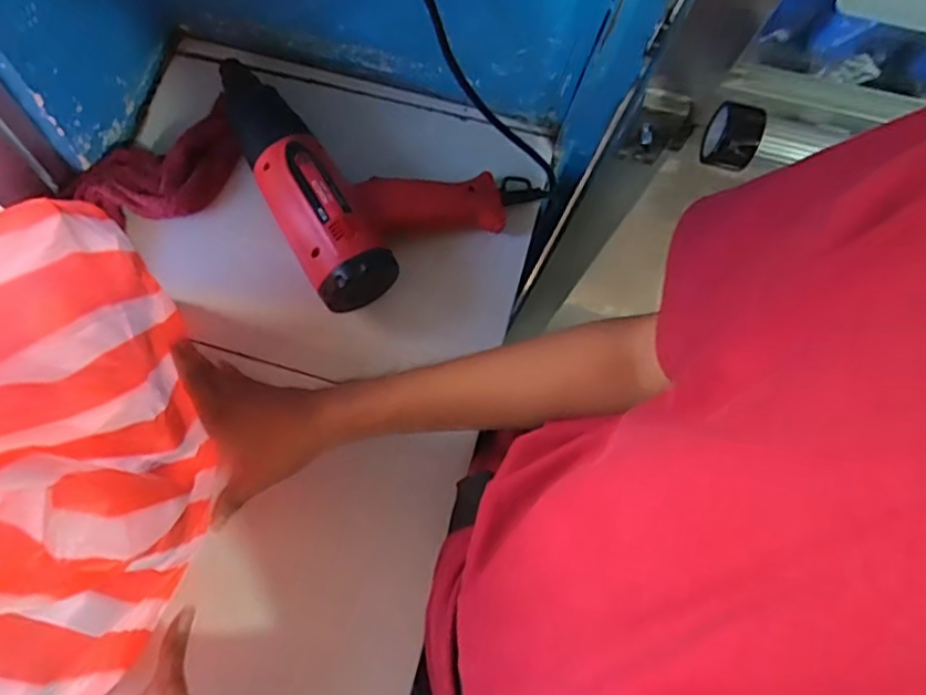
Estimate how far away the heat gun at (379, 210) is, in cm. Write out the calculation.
Endpoints: (220, 62), (545, 196)
Physical span ~ 32.0 cm
Span in pixels = sqrt((545 - 220)**2 + (196 - 62)**2) = 352 px
Focal length ~ 670 px
Depth = focal length * physical span / span in pixels = 670 * 32.0 / 352 = 60.9 cm
